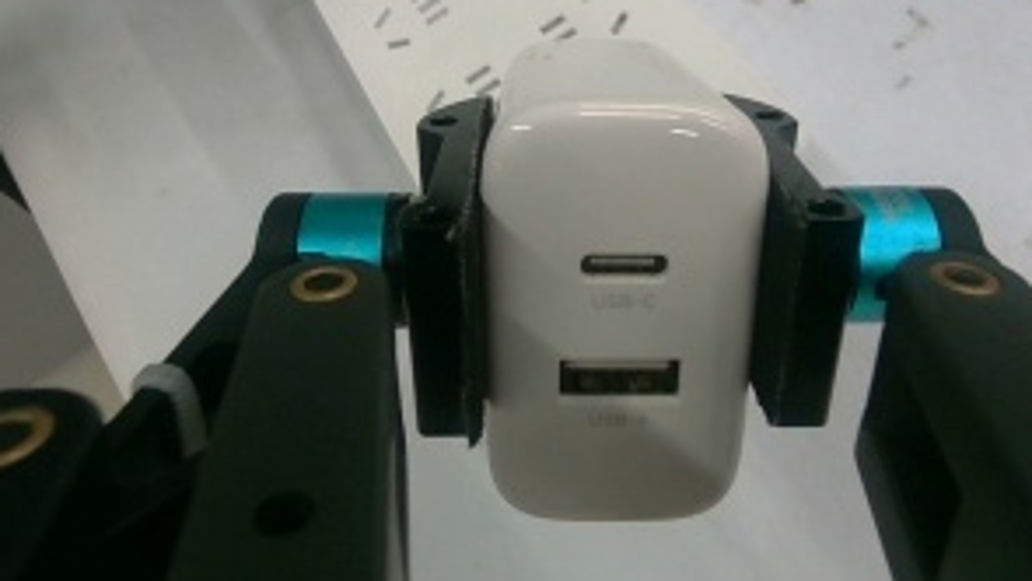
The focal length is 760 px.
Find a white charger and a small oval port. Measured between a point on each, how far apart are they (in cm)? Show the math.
White charger: pixel (624, 162), depth ~ 8.8 cm
Small oval port: pixel (603, 264), depth ~ 9.2 cm
Offset across the image ~ 1.2 cm
Depth offset = 9.2 - 8.8 = 0.4 cm
Distance = sqrt(offset across the image**2 + depth offset**2) = sqrt(1.2**2 + 0.4**2) = 1.3 cm
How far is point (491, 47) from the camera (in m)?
0.217
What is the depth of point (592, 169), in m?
0.089
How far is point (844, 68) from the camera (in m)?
0.214
